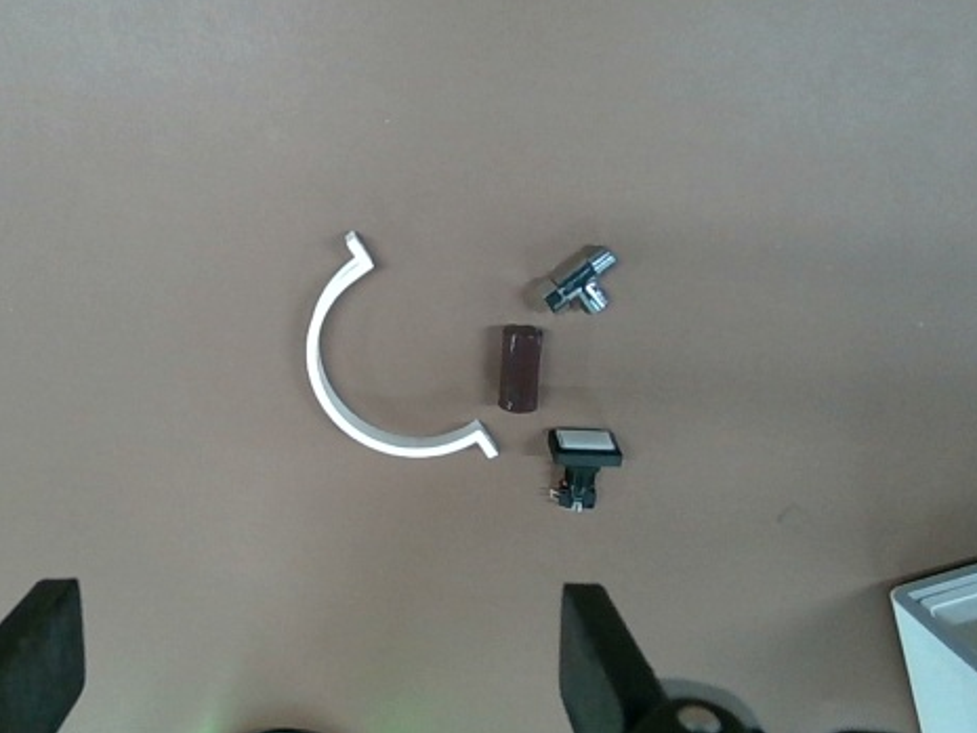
**Question:** Determine the left-right offset of the brown block from the fingertips. Measure in centimetres.
**Answer:** right: 11.6 cm

**Question:** How far does the hand have to reach forward to get level with the brown block in centimetres?
**Answer:** 43.3 cm

